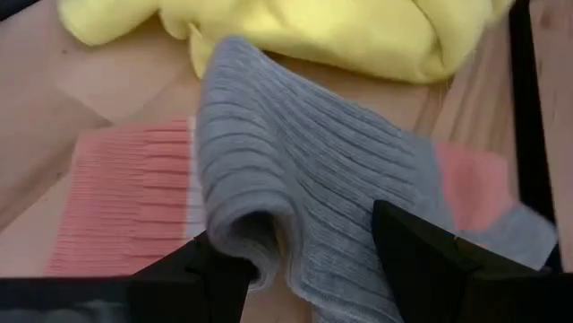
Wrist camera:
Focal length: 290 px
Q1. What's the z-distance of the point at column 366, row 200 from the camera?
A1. About 114 millimetres.

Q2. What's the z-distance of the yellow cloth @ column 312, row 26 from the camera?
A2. About 148 millimetres.

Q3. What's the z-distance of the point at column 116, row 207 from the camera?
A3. About 124 millimetres.

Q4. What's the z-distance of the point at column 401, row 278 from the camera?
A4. About 83 millimetres.

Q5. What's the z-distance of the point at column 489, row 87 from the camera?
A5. About 201 millimetres.

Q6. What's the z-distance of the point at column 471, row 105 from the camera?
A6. About 189 millimetres.

